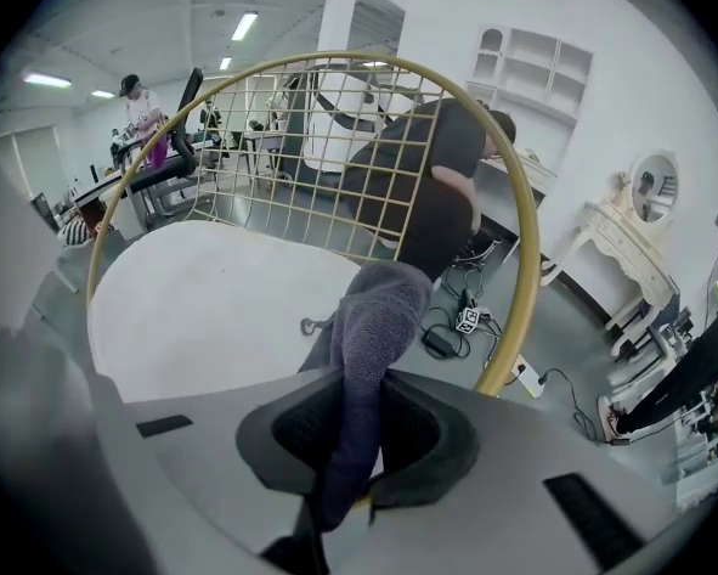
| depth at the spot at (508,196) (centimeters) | 137.5 |
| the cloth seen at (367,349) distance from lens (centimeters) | 8.1 |
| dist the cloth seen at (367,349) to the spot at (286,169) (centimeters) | 194.5 |
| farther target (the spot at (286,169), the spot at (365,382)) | spot at (286,169) |
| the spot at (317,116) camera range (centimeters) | 103.6 |
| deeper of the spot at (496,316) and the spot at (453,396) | spot at (496,316) |
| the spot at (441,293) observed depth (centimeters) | 91.6 |
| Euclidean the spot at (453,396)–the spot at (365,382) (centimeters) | 4.1 |
